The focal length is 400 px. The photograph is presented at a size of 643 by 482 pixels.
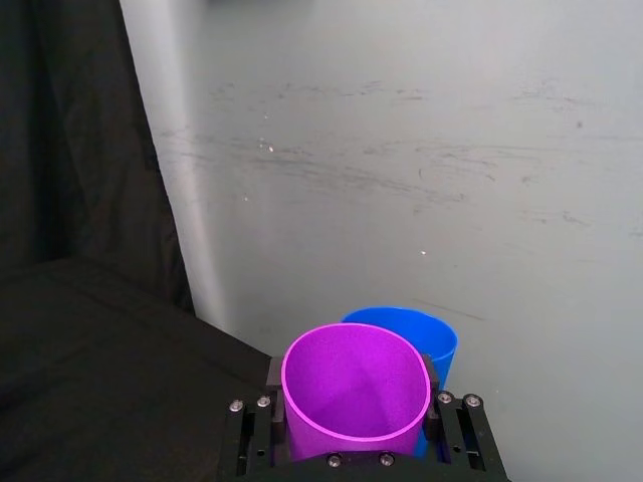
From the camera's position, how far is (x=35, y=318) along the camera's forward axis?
0.564m

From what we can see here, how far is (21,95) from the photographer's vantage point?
65.9 centimetres

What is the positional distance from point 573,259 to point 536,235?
0.053 metres

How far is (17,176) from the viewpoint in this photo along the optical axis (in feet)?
2.232

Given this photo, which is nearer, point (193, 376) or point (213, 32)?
point (193, 376)

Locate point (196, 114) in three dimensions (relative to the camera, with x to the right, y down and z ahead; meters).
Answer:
(-0.272, -0.277, 0.861)

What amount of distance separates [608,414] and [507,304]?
0.197 metres

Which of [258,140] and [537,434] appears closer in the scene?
[537,434]

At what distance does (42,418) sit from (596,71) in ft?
2.263

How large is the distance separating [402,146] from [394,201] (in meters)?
0.089

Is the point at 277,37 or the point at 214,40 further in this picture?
the point at 214,40

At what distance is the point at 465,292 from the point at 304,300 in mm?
354

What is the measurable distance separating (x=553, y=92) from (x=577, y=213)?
15.0 centimetres

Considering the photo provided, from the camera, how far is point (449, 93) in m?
0.533

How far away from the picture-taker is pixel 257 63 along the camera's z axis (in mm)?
713

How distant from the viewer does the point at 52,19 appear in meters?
0.682

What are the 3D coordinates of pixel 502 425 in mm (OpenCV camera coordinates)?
(306, 309, 659)

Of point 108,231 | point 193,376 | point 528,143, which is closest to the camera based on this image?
point 193,376

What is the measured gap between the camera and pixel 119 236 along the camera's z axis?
85.9 cm

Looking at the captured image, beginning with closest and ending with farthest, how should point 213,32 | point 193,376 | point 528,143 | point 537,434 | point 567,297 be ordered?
point 193,376 → point 528,143 → point 567,297 → point 537,434 → point 213,32

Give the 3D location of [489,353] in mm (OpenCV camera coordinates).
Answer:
(270, 180, 628)

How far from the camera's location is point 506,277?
0.569 m

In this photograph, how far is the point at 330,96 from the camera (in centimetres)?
64.6
